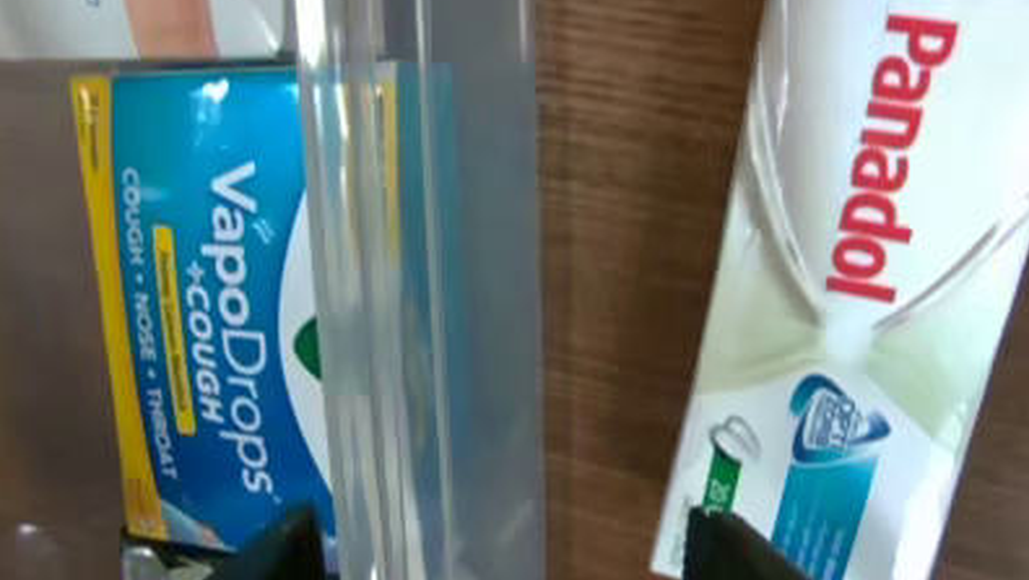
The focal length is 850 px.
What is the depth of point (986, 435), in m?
0.168
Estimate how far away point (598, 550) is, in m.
0.200
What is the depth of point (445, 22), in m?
0.181
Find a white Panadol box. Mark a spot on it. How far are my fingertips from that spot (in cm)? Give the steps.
Where the fingertips would meet: at (525, 546), depth ≈ 9.5 cm
White Panadol box: at (918, 71), depth ≈ 13.5 cm
Ahead = object depth − fingertip depth = 13.5 − 9.5 = 4.0 cm
Right of the fingertips ≈ 6.3 cm
Down from the fingertips ≈ -6.1 cm
Total distance = √(ahead² + right² + down²) = √(4.0² + 6.3² + (-6.1)²) = 9.6 cm
